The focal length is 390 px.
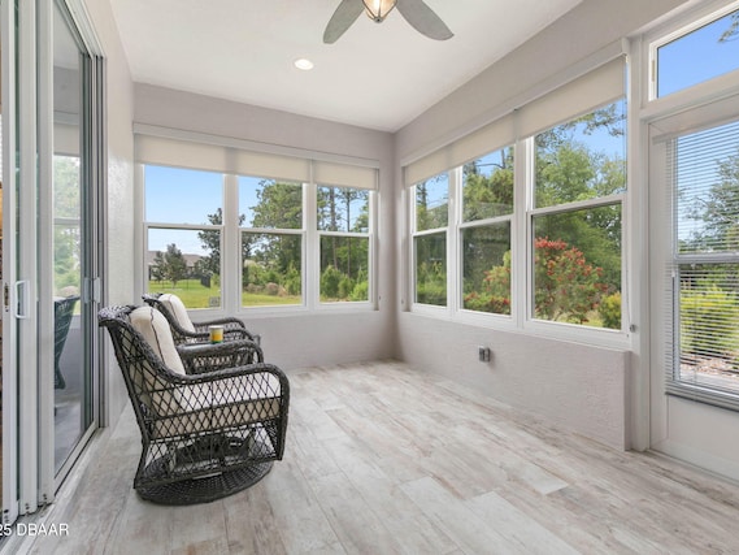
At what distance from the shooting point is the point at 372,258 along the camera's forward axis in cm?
493

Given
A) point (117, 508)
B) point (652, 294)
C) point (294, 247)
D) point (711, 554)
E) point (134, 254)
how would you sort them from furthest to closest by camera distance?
point (294, 247), point (134, 254), point (652, 294), point (117, 508), point (711, 554)

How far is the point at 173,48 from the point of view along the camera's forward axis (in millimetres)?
3227

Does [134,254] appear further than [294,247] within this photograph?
No

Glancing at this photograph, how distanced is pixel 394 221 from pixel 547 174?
2231 millimetres

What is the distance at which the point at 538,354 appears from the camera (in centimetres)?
295

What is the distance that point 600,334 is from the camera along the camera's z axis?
2625 mm

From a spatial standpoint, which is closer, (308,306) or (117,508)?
(117,508)

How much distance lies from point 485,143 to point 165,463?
341cm

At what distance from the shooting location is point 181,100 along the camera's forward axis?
3.93 m

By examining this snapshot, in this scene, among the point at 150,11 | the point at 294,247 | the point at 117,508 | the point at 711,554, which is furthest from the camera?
the point at 294,247

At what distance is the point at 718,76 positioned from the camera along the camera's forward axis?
2.01m

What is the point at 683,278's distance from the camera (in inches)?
86.5

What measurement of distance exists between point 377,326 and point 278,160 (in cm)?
229

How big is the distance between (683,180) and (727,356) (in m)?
1.00

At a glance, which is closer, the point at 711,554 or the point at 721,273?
the point at 711,554

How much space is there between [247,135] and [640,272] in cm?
383

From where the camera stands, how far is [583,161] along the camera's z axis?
2782 mm

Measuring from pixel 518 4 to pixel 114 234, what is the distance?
328 centimetres

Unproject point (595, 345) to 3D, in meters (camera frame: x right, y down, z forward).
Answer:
(1.57, 0.47, 2.64)

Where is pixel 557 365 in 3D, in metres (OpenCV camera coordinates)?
(1.37, 0.64, 2.79)

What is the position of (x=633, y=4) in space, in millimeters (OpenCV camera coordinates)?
(1599, -1651, 2304)

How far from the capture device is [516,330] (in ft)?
10.6
